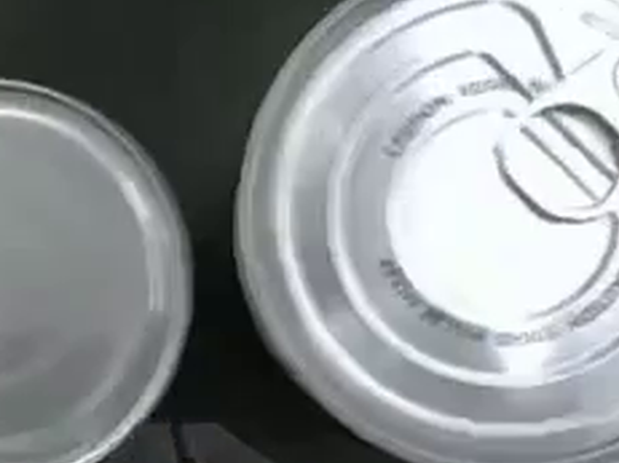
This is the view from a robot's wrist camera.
Input: How far away does the point at (9, 84) sit from the point where this was shot?
Options: 6 centimetres | 16 centimetres | 28 centimetres | 10 centimetres
Output: 16 centimetres
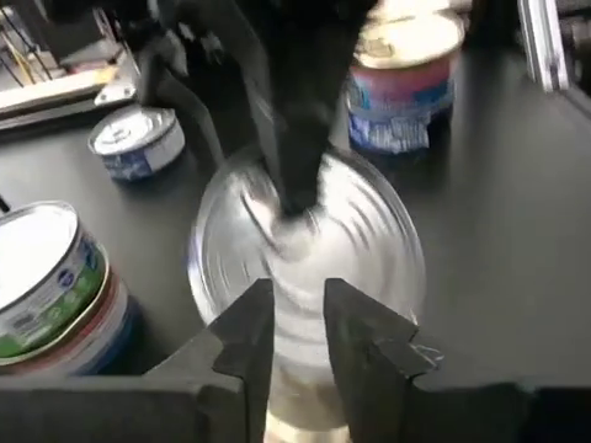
Input: How far away does the point at (530, 303) sit from the point where this was shot?
Options: 13 centimetres | 56 centimetres | 21 centimetres | 35 centimetres
Output: 21 centimetres
